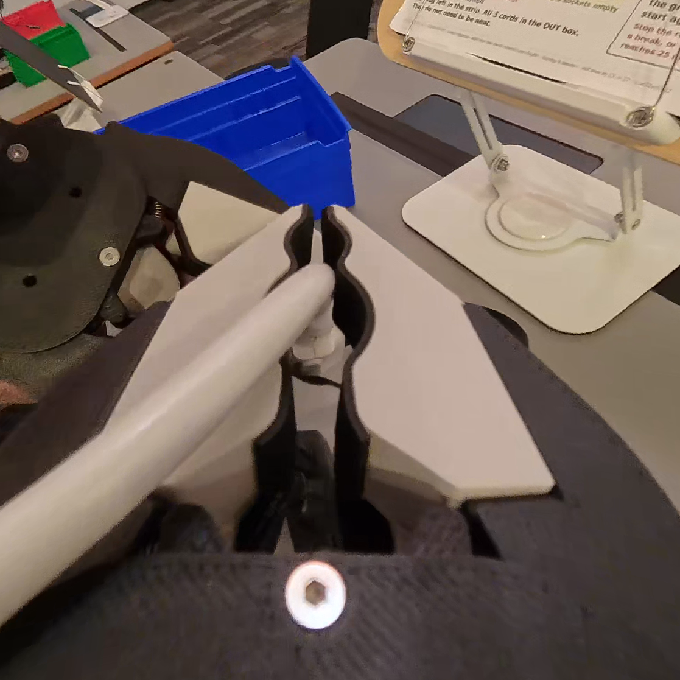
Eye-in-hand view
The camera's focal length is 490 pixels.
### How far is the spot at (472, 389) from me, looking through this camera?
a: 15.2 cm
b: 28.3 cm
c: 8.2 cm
c: 8.2 cm

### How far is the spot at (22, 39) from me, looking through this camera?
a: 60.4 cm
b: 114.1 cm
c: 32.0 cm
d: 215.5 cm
b: 114.1 cm

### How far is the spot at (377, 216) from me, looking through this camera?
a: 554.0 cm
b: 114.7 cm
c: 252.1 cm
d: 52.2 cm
d: 52.2 cm

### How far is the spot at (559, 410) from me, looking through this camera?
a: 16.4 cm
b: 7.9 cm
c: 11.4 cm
b: 7.9 cm

